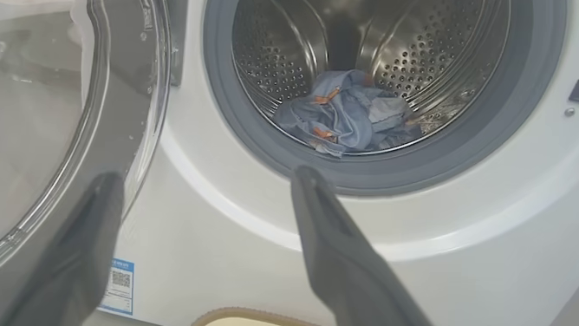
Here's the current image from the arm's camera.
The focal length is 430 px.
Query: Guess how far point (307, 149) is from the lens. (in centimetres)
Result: 51.5 centimetres.
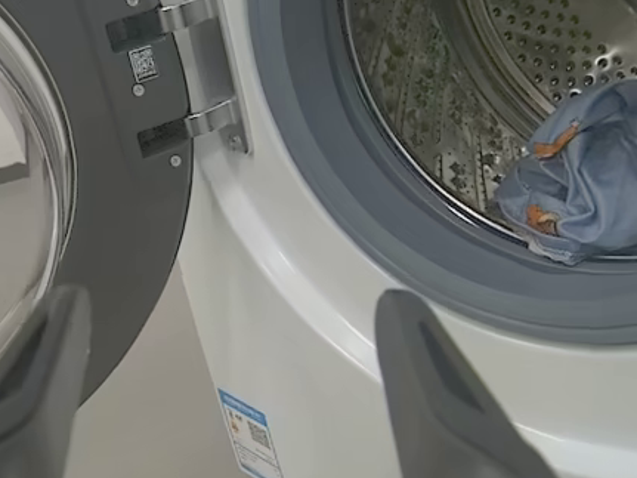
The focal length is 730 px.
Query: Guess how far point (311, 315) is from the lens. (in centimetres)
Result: 52.6 centimetres.
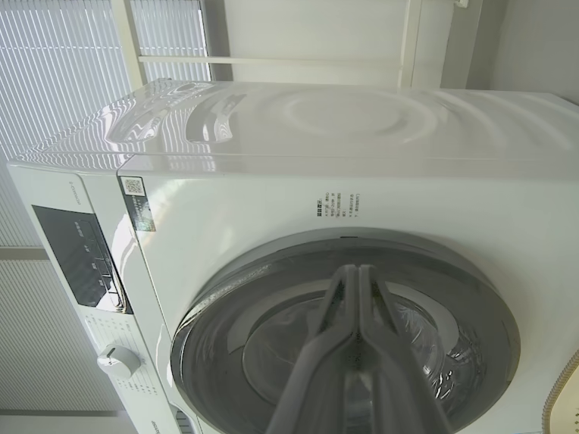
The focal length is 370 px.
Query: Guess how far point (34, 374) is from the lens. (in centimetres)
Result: 189.7 centimetres.
